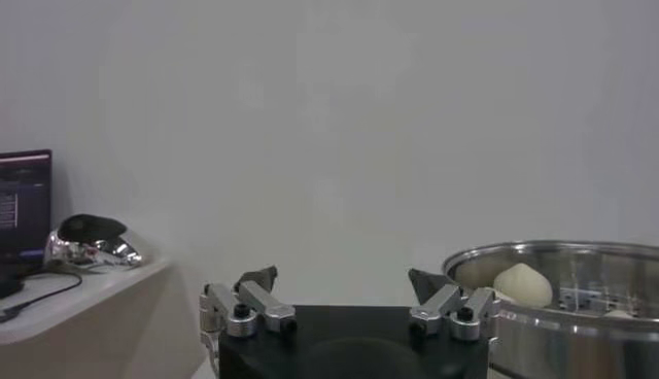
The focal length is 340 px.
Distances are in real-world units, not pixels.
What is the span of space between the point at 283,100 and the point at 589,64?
0.603 metres

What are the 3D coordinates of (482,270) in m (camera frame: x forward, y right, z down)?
(0.500, 0.224, 0.118)

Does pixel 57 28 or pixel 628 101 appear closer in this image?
pixel 628 101

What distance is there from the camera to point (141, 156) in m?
0.726

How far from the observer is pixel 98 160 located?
733 millimetres

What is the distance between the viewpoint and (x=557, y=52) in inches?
25.65

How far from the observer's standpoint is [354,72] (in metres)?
0.682

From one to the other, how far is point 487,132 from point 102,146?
0.812 m

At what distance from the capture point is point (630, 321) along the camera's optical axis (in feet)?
0.870

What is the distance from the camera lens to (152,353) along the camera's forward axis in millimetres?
754

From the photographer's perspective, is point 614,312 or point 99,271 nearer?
point 614,312

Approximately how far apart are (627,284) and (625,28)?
50.1 centimetres

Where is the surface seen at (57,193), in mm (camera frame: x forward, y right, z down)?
(745, -609, 5)

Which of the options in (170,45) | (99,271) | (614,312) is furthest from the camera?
(170,45)

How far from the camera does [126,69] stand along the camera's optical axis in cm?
71.5

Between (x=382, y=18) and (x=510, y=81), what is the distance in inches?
11.09

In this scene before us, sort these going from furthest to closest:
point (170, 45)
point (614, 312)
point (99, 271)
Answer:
point (170, 45), point (99, 271), point (614, 312)

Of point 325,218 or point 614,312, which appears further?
point 325,218

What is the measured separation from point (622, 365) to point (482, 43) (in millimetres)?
583

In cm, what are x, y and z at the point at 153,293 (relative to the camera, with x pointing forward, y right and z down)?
(74.3, -39.2, 22.5)

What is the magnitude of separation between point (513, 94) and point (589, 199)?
258 millimetres

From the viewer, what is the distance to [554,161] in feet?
2.184

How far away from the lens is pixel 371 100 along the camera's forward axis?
683 millimetres
